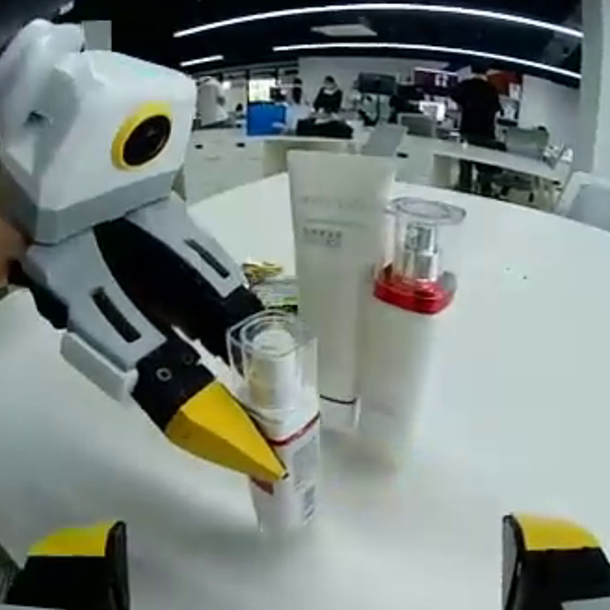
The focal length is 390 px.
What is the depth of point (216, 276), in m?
0.174
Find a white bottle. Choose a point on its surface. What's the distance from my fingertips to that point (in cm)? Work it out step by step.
Where the fingertips would meet: at (347, 511), depth ≈ 12.8 cm
White bottle: at (408, 307), depth ≈ 18.8 cm
Ahead = object depth - fingertip depth = 18.8 - 12.8 = 6.0 cm
Right of the fingertips ≈ 3.5 cm
Down from the fingertips ≈ -7.6 cm
Total distance = √(ahead² + right² + down²) = √(6.0² + 3.5² + (-7.6)²) = 10.3 cm
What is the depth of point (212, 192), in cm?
280.1
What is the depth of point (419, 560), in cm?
19.8
